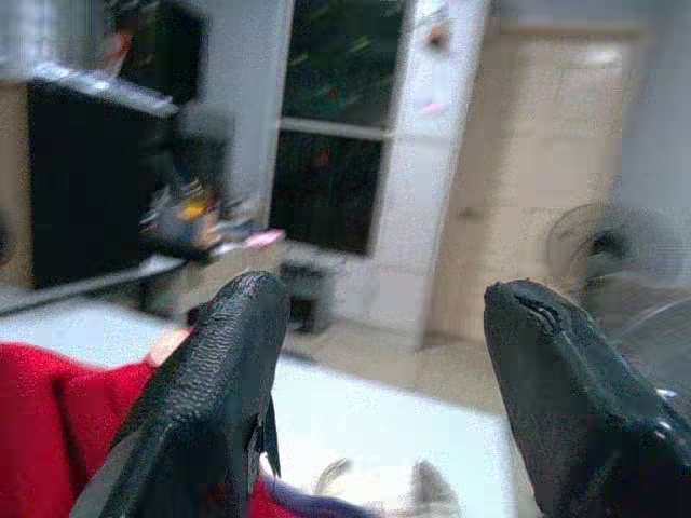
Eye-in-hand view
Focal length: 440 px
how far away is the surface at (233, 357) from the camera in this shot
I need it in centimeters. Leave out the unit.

6.5

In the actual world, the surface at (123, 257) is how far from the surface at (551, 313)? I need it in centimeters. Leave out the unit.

93.7

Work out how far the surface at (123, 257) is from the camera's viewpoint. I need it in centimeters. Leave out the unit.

87.8

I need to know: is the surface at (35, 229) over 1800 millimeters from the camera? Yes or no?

no

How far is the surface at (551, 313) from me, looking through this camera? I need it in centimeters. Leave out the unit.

7.6

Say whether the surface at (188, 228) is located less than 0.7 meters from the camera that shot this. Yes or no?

no

